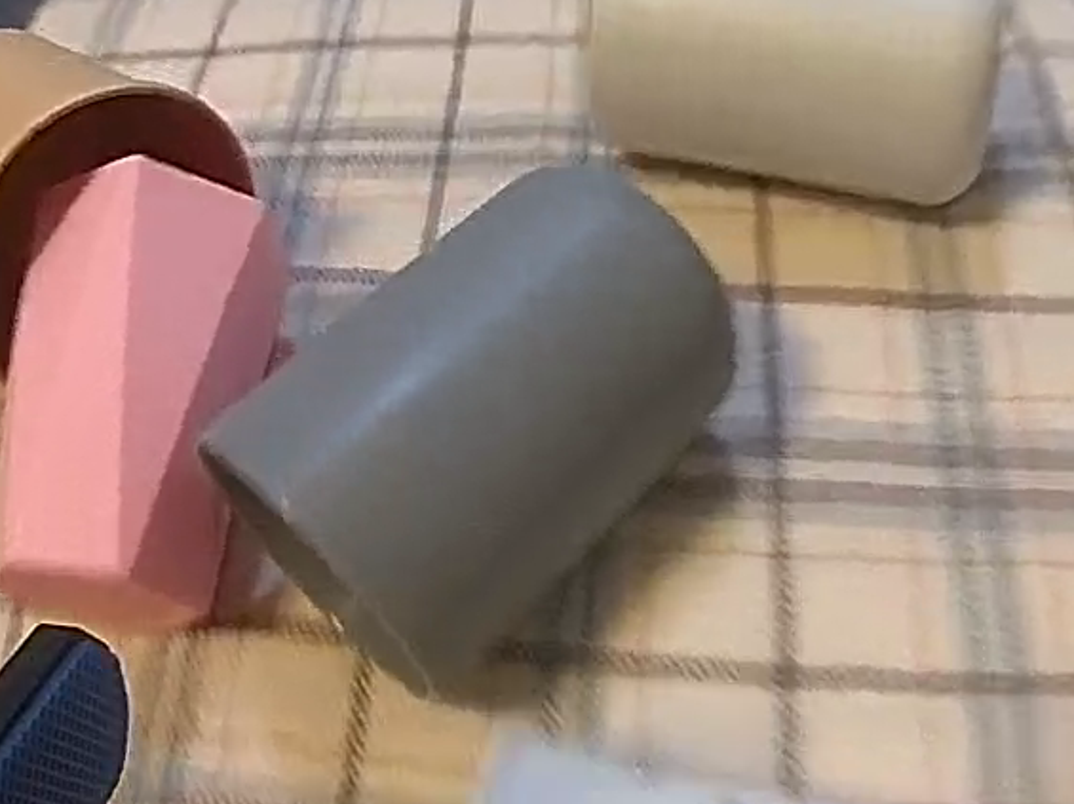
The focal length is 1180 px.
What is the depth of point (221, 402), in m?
0.246
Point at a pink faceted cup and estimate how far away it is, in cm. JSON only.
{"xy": [122, 411], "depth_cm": 23.0}
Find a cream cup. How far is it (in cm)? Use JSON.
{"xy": [789, 56], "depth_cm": 28.2}
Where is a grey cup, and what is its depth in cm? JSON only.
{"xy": [479, 424], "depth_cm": 21.3}
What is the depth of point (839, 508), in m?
0.265
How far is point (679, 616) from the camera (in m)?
0.251
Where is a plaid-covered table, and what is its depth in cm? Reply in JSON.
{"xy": [901, 550], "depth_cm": 25.7}
